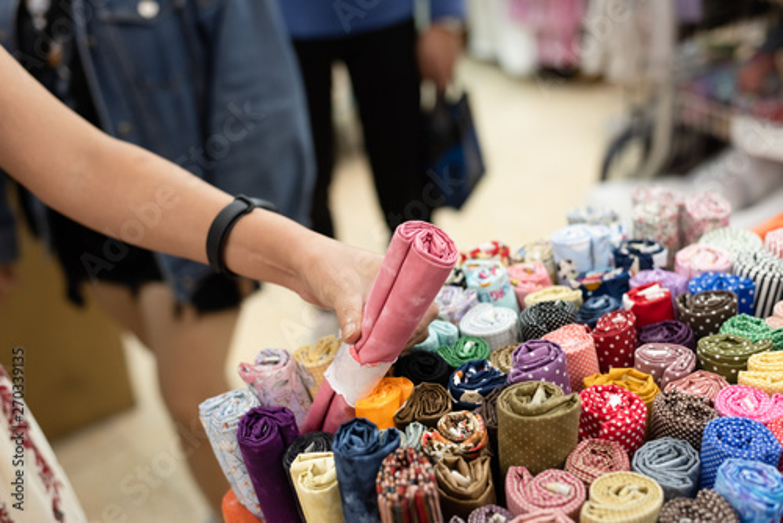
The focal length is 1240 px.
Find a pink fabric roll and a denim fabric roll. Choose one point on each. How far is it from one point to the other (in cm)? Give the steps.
Pink fabric roll: pixel (392, 309), depth ≈ 104.0 cm
Denim fabric roll: pixel (669, 467), depth ≈ 98.2 cm
Gap across the image ≈ 25.1 cm
Depth gap = 104.0 − 98.2 = 5.8 cm
Straight-line distance = √(gap across the image² + depth gap²) = √(25.1² + 5.8²) = 25.8 cm
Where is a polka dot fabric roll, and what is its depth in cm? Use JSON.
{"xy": [613, 415], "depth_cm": 102.7}
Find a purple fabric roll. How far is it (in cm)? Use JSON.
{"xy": [541, 364], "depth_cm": 105.4}
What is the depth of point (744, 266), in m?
1.178
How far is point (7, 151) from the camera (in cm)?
120.4
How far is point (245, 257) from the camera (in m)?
1.190
